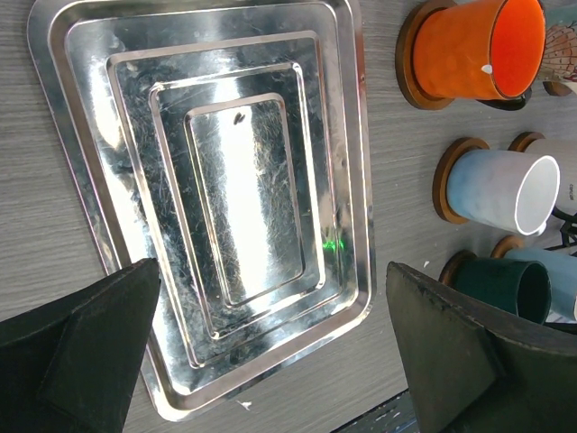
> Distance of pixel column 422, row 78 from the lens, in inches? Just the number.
15.4
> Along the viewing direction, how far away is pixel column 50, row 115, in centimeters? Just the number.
24.2
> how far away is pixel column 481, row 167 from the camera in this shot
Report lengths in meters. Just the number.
0.440
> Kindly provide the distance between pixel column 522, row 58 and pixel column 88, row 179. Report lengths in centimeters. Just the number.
38.6
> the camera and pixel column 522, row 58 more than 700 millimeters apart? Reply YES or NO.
NO
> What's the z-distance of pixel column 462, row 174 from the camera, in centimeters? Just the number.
45.4
